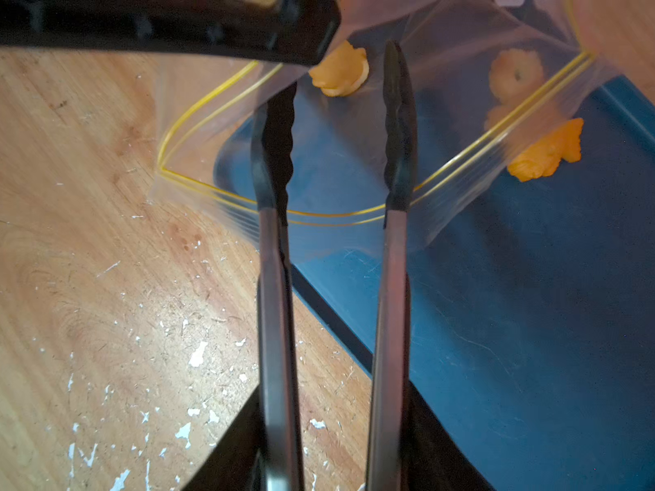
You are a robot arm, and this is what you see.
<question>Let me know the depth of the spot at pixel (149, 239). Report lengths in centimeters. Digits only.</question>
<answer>21.7</answer>
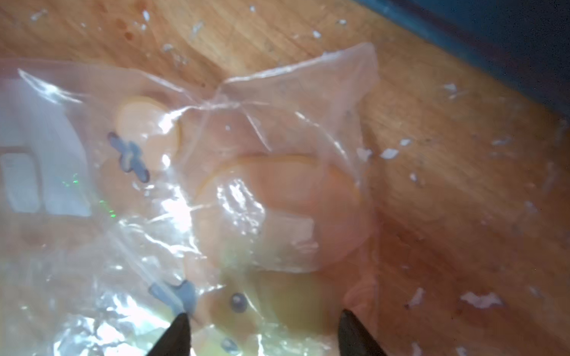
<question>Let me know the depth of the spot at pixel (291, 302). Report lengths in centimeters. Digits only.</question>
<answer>10.4</answer>
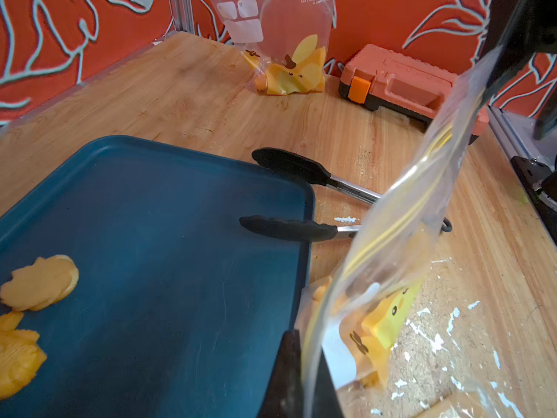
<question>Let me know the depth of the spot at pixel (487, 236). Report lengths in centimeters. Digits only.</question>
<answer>29.8</answer>
